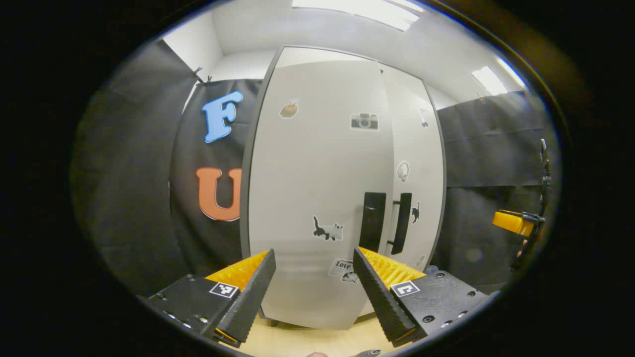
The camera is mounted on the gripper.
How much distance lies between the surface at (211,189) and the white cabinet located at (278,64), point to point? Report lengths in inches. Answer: I get 30 in.
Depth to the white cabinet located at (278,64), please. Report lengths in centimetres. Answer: I'd estimate 30 cm.
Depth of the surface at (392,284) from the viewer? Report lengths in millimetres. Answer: 72 mm or so.
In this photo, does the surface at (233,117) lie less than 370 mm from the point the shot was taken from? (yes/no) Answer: no
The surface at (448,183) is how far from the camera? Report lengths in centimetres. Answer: Close to 84 cm.
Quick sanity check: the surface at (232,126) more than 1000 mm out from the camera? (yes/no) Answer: no
